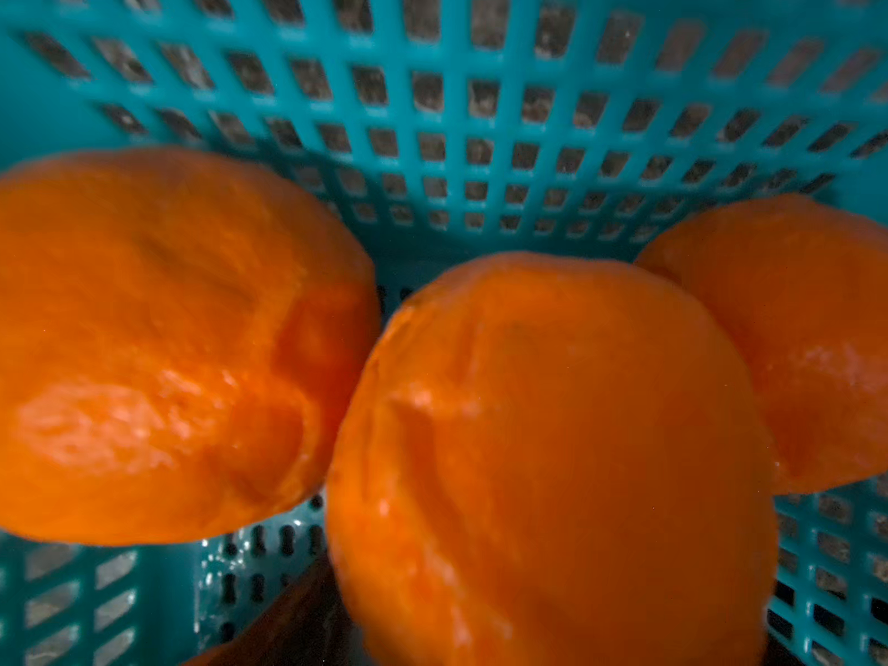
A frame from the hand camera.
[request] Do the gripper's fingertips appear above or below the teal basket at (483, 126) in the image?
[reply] below
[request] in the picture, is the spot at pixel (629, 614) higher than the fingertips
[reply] no
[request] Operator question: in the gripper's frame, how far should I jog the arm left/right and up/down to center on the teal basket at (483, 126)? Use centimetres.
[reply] left: 0.4 cm, up: 9.1 cm
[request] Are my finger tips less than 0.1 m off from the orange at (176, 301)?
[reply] yes
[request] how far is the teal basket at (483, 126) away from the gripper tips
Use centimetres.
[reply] 9.7 cm
